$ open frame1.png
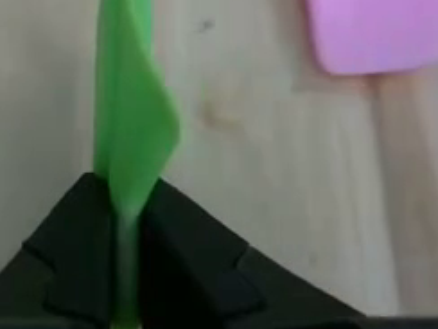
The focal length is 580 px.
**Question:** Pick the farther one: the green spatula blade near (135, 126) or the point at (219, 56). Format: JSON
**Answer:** {"estimate": "point at (219, 56)"}

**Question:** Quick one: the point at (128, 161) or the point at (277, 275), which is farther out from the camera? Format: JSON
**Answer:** {"estimate": "point at (128, 161)"}

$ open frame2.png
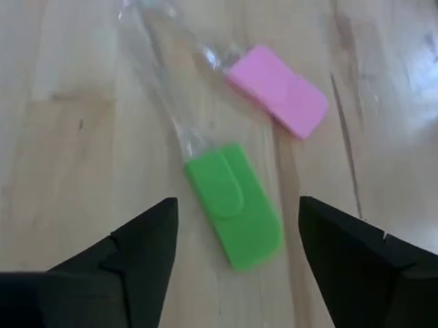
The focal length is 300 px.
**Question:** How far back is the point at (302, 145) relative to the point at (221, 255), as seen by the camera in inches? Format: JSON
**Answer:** {"estimate_in": 1.0}

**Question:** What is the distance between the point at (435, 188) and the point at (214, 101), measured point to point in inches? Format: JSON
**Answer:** {"estimate_in": 5.6}

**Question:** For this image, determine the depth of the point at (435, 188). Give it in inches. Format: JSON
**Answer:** {"estimate_in": 7.0}

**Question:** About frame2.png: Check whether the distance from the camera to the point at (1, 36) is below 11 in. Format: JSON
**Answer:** {"estimate": true}

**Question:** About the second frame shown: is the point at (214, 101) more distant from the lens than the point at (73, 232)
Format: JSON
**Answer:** {"estimate": true}

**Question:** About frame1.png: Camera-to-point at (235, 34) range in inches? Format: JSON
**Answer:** {"estimate_in": 5.2}

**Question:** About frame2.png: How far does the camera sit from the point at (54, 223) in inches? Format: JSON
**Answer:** {"estimate_in": 5.4}

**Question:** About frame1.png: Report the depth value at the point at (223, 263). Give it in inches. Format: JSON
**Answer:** {"estimate_in": 2.9}

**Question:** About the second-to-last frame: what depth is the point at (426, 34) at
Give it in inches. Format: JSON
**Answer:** {"estimate_in": 5.5}

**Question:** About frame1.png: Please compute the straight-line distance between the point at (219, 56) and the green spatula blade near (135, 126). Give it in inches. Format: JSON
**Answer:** {"estimate_in": 1.7}

